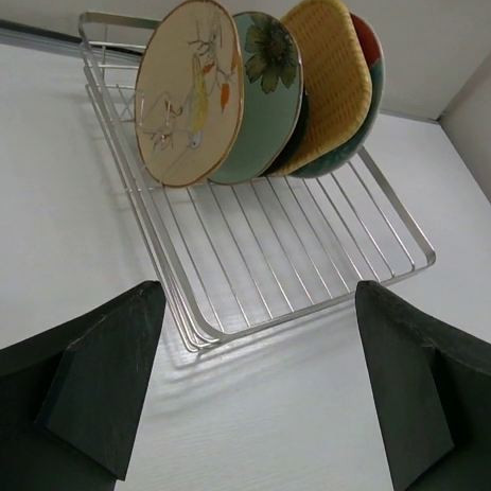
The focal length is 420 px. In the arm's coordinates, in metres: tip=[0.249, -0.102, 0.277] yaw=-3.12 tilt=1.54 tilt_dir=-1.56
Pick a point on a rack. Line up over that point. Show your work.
Rack: pixel (263, 252)
Going straight down, the gripper lands at: (134, 440)
Error right in the image: about 0.114 m
Error up in the image: about 0.227 m
Image right, in the arm's axes = (cos(yaw), sin(yaw)) = (cos(-3.12), sin(-3.12)) = (-1.000, -0.022)
Image up, in the arm's axes = (-sin(yaw), cos(yaw)) = (0.022, -1.000)
Move = error right * image right + error up * image up = 0.114 * (-1.000, -0.022) + 0.227 * (0.022, -1.000) = (-0.109, -0.230) m
Target = tip + move = (0.249, -0.102) + (-0.109, -0.230) = (0.140, -0.332) m
Length of the move = sqrt((-0.109)^2 + (-0.230)^2) = 0.255 m
Lined up before the move (within 0.02 m)? 0.255 >= 0.02, so no
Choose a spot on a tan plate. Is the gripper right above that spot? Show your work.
Tan plate: pixel (190, 76)
Going straight down, the gripper lands at: (134, 440)
Error right in the image: about -0.029 m (measured in the arm's xy plane; from this camera angle, the point appears right of the landing spot)
Error up in the image: about 0.327 m
Image right, in the arm's axes = (cos(yaw), sin(yaw)) = (cos(-3.12), sin(-3.12)) = (-1.000, -0.022)
Image up, in the arm's axes = (-sin(yaw), cos(yaw)) = (0.022, -1.000)
Move = error right * image right + error up * image up = -0.029 * (-1.000, -0.022) + 0.327 * (0.022, -1.000) = (0.036, -0.326) m
Target = tip + move = (0.249, -0.102) + (0.036, -0.326) = (0.285, -0.428) m
Length of the move = sqrt(0.036^2 + (-0.326)^2) = 0.328 m
Lined up (within 0.02 m)? 0.328 >= 0.02, so no
